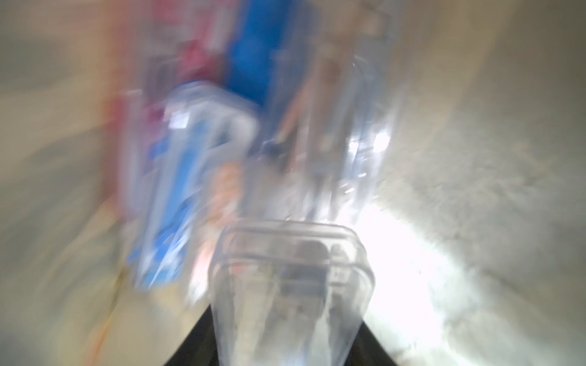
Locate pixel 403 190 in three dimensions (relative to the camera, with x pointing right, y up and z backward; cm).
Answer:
(7.6, -0.4, -13.0)

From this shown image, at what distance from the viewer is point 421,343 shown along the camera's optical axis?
0.497 feet

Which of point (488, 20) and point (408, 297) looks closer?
point (488, 20)

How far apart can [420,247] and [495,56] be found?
4.11 inches

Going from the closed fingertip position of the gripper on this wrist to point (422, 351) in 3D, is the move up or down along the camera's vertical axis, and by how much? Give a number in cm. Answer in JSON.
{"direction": "down", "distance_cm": 6.7}

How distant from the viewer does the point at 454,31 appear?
0.10m

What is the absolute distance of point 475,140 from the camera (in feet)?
0.36

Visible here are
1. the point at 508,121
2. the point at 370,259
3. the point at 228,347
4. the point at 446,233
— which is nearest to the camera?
the point at 228,347

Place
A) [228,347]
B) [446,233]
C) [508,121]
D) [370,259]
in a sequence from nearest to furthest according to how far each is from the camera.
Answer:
[228,347]
[508,121]
[446,233]
[370,259]

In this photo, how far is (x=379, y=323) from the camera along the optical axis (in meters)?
0.16

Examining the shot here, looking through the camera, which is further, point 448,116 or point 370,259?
point 370,259

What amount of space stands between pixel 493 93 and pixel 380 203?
0.08 metres

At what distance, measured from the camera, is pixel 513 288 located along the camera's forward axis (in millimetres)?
121

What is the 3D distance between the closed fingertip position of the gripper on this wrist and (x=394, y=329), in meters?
0.12

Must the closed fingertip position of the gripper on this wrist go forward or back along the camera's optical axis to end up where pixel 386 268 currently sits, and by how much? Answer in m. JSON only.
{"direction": "forward", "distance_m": 0.052}

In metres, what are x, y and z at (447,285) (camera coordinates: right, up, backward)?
(0.108, -0.063, -0.135)

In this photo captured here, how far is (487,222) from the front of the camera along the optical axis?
0.12 m

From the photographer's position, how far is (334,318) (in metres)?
0.09

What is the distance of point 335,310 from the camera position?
0.293 ft

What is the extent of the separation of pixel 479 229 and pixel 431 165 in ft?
0.14

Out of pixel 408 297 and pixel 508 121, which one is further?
pixel 408 297

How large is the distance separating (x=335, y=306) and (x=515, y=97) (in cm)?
12.9

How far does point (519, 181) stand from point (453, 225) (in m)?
0.04

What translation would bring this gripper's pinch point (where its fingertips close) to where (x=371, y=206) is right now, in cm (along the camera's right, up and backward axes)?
(5.9, 3.6, -4.5)

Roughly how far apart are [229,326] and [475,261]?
145 mm

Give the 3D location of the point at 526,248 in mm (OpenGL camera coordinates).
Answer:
(134, -33, -113)

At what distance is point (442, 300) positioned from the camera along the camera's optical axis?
5.45 inches
